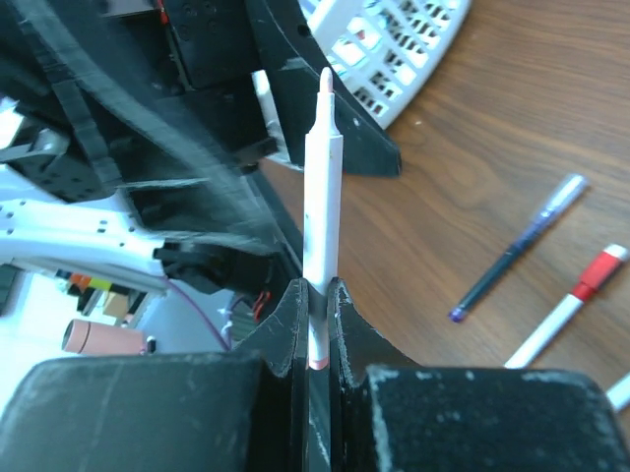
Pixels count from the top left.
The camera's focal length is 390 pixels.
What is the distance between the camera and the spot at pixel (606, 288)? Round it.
About 24cm from the camera.

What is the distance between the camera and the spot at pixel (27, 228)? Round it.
About 39cm from the camera.

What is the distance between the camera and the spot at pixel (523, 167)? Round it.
About 32cm from the camera.

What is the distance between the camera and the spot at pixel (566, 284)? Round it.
About 26cm from the camera.

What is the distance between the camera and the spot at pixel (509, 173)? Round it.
About 32cm from the camera.

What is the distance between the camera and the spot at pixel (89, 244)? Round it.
About 41cm from the camera.

